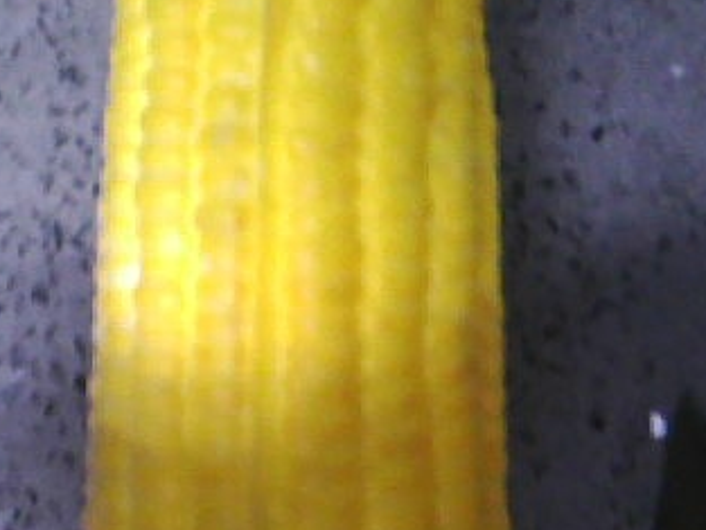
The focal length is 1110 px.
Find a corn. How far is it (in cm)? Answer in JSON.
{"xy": [301, 524], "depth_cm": 11.6}
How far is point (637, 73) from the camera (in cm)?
16.9
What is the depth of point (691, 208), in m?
0.169
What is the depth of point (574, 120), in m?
0.169
